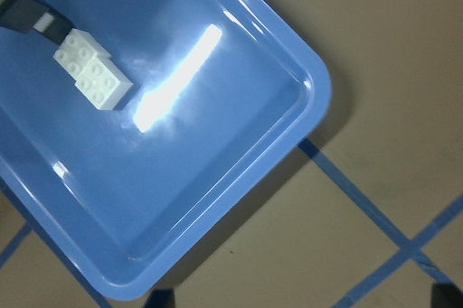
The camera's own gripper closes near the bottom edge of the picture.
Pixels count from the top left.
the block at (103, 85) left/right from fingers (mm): 150 left
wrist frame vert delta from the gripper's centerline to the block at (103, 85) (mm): 85 up
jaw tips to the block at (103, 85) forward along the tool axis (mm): 199
